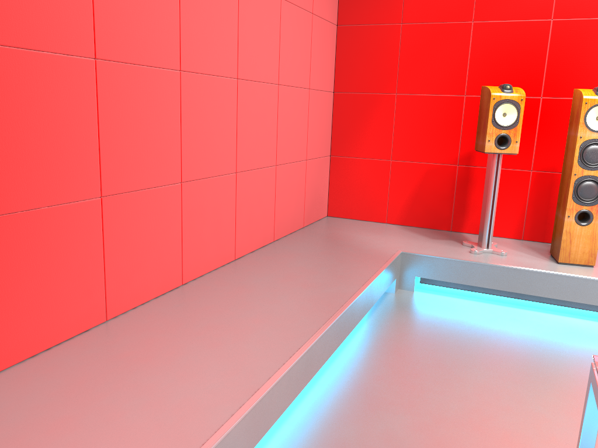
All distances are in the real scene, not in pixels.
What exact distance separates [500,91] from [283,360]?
2.22 metres

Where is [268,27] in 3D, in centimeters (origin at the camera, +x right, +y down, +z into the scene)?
(-18, -113, 298)

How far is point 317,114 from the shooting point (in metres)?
3.84

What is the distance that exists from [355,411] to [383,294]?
1.34 m

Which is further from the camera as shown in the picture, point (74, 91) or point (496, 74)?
point (496, 74)

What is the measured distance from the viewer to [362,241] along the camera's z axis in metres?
3.50

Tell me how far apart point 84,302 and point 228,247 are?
1.03 m

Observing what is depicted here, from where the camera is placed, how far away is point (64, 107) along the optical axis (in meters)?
1.75

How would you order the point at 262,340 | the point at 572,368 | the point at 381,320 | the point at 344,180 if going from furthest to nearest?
the point at 344,180 → the point at 381,320 → the point at 572,368 → the point at 262,340

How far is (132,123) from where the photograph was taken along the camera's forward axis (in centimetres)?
205

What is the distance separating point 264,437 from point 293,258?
54.5 inches

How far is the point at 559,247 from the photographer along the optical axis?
315cm

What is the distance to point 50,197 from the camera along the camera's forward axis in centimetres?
174

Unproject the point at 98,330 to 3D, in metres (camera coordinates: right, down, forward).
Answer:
(-0.76, 0.41, 1.97)

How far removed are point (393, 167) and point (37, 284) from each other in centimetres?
286

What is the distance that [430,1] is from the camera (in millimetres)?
3683

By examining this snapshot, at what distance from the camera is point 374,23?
3.87 m

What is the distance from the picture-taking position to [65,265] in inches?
72.1

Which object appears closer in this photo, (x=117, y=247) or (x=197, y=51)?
(x=117, y=247)

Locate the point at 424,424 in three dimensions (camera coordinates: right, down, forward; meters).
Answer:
(0.46, 0.73, 1.88)

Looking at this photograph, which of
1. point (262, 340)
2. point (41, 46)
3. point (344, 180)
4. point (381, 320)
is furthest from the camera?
point (344, 180)

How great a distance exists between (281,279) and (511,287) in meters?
1.41

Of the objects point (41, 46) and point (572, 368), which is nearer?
point (41, 46)
